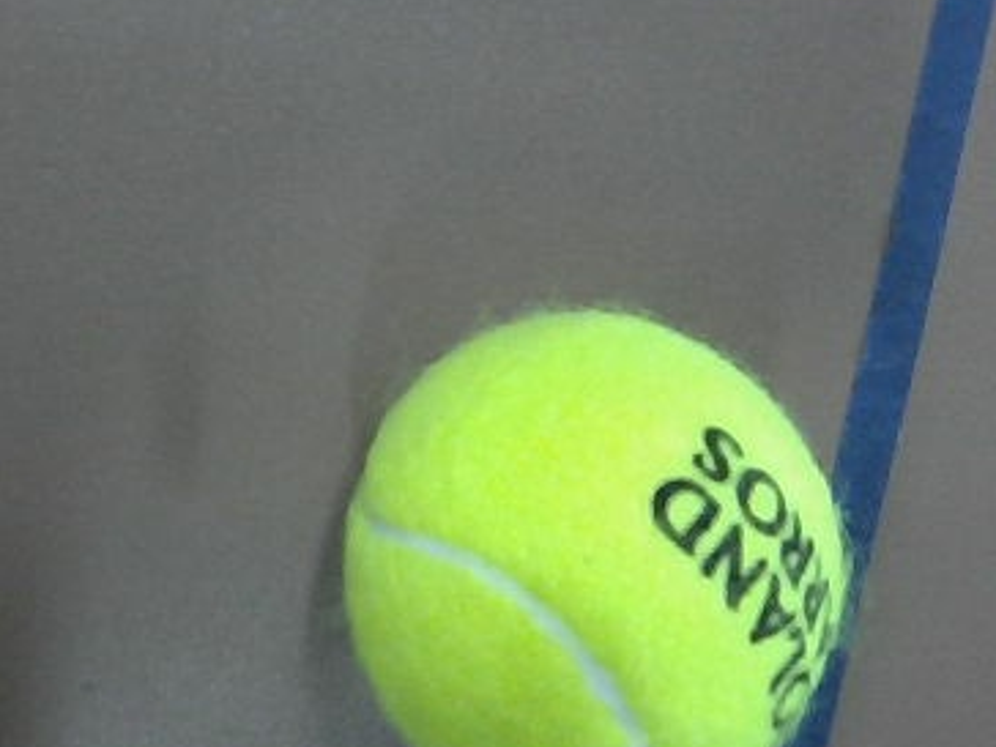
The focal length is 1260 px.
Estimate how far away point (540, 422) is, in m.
0.160
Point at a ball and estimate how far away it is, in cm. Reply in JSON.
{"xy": [595, 559], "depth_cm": 15.1}
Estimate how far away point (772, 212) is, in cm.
21.4
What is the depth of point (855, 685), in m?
0.220
